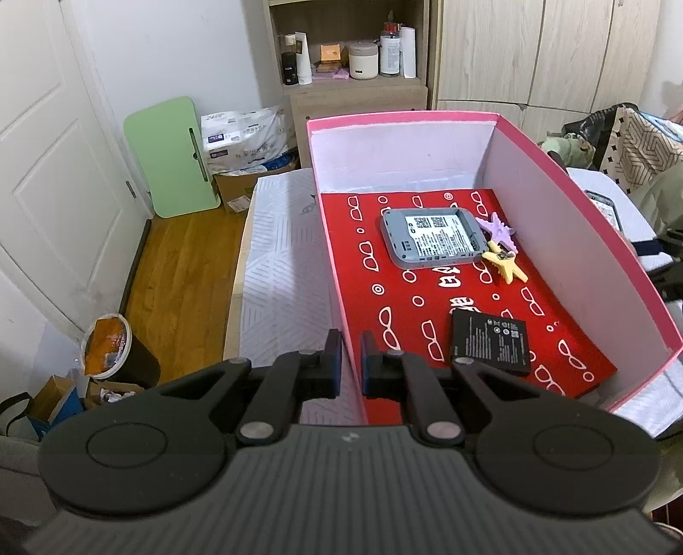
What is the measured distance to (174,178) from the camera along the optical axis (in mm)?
1383

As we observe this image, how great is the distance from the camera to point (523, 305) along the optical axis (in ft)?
0.806

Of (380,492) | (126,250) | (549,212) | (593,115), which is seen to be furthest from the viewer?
(126,250)

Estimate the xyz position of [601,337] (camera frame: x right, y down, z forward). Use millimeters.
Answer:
(207, 58, 193)

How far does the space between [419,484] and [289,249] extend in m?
0.280

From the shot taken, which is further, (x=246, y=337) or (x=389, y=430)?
(x=246, y=337)

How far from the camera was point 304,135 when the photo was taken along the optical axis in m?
1.038

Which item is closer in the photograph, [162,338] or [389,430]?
[389,430]

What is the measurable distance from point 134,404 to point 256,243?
10.60 inches

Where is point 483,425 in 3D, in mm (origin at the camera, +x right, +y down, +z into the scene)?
(32, 38, 64)

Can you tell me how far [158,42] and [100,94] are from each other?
379 millimetres

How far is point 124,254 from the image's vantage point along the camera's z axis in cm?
124.4

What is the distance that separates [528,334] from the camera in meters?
0.227

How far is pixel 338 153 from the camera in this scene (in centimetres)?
30.2

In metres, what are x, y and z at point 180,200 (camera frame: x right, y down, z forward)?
(-0.867, -0.341, 1.477)

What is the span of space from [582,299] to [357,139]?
25.7cm

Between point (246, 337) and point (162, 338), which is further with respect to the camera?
point (162, 338)

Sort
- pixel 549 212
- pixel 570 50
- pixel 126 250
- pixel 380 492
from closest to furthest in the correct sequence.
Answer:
pixel 380 492, pixel 549 212, pixel 570 50, pixel 126 250

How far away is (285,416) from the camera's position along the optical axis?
6.4 cm

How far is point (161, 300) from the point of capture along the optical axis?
1.192m

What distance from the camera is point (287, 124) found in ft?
3.781

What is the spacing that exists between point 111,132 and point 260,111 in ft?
2.595

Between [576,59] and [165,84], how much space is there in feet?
5.689
